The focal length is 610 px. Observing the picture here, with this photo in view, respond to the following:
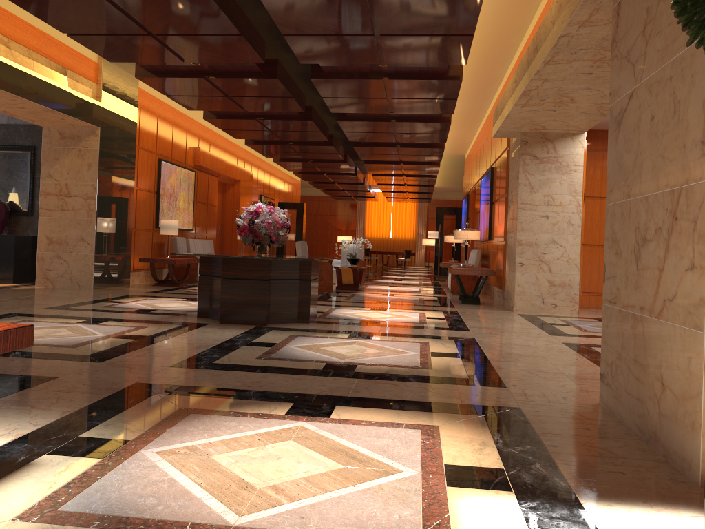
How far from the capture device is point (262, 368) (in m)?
4.32

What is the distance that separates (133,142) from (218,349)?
25.3ft

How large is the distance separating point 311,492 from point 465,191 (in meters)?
17.8

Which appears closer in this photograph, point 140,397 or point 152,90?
point 140,397

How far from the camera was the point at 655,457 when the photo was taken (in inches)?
107

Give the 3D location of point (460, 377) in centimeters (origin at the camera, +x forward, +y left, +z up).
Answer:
(425, -76, -96)

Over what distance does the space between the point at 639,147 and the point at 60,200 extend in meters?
9.68

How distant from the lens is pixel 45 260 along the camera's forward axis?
1039cm

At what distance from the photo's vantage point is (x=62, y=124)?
10.1 m

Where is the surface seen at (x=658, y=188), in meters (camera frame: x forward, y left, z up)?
(2.89, -1.45, 0.24)

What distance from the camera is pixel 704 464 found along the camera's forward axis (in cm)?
236

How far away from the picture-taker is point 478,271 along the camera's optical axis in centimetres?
1001

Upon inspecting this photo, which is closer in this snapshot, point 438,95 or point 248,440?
point 248,440

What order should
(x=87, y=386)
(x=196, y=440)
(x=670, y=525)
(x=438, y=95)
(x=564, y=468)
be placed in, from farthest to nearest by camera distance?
(x=438, y=95) > (x=87, y=386) > (x=196, y=440) > (x=564, y=468) > (x=670, y=525)

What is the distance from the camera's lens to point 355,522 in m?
1.95

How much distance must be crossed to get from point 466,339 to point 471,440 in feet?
11.0

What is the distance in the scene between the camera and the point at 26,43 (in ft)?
27.7

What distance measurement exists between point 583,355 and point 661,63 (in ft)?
10.5

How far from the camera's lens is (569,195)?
9179mm

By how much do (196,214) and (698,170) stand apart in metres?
13.7

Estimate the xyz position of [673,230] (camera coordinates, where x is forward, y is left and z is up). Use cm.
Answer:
(270, -142, 4)

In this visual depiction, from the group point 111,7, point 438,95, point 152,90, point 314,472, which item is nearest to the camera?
point 314,472

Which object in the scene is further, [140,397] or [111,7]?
[111,7]
